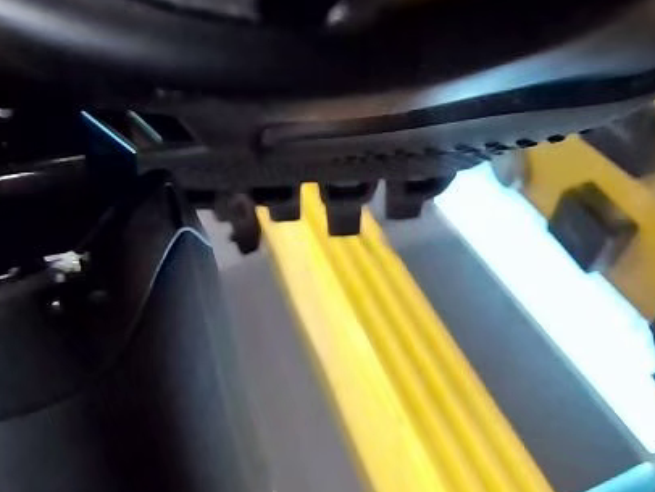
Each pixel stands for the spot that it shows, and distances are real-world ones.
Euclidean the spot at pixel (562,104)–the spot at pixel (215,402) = 6.5 cm
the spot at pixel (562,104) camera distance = 7.4 cm
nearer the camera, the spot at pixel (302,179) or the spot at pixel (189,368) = the spot at pixel (189,368)
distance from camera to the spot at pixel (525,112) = 7.3 cm
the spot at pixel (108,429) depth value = 5.1 cm
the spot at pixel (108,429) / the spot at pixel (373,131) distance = 5.2 cm
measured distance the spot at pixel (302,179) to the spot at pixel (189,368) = 3.8 cm
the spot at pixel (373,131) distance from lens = 7.1 cm
